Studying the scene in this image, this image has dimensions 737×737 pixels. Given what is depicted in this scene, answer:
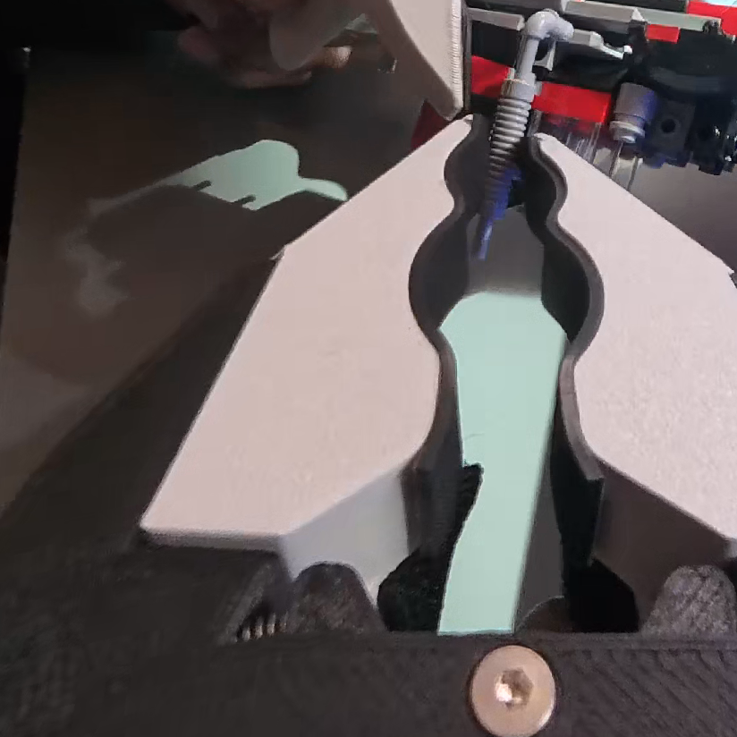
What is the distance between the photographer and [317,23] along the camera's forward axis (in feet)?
0.573

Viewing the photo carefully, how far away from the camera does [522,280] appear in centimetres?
21.2

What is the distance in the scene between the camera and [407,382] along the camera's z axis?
3.24 inches

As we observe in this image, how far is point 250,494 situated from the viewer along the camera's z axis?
75mm

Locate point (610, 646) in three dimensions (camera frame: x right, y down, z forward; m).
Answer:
(0.019, 0.020, 0.057)

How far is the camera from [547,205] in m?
0.115

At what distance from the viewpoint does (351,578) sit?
68 millimetres

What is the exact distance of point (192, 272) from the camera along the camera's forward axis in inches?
10.97

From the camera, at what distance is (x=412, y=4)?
0.142 m

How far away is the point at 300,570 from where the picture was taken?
0.071 m
